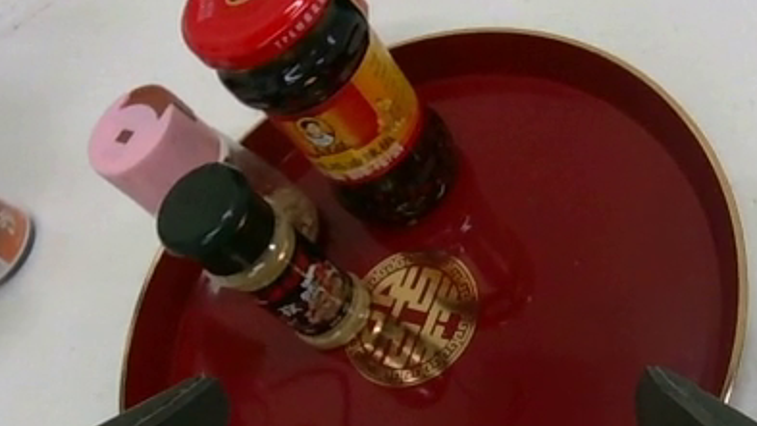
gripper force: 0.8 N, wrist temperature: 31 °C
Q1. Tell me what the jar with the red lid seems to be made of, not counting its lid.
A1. Glass

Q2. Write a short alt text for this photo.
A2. Condiment containers stand on a round dark red tray decorated with a gold emblem.

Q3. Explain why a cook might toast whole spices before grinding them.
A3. Toasting brings out their aroma and deepens their flavor.

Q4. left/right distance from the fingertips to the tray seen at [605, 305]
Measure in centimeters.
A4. 7.0 cm to the right.

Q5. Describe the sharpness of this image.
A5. Slightly soft and blurry

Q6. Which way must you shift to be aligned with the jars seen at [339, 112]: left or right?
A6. Left.

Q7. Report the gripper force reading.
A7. 0.8 N

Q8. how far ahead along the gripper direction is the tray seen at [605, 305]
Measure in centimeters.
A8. 12.1 cm.

